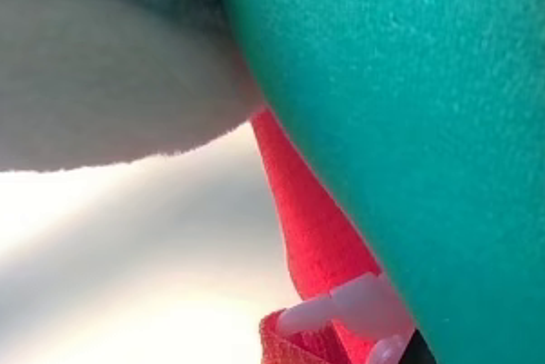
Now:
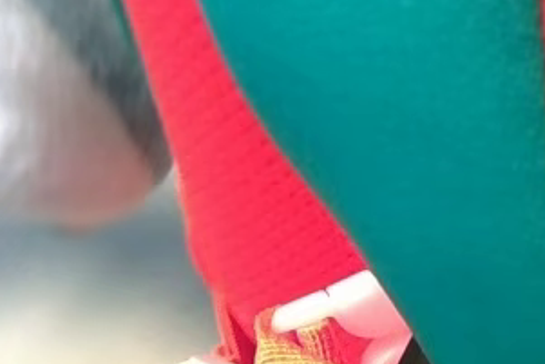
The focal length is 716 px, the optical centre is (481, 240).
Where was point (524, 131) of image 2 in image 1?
moved
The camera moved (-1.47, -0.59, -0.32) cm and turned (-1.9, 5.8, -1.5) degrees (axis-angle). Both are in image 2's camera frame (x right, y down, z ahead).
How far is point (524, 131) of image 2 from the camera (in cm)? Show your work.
Match in image 1: it moved, so can't triangulate
Depth by eye ≈ 6.1 cm
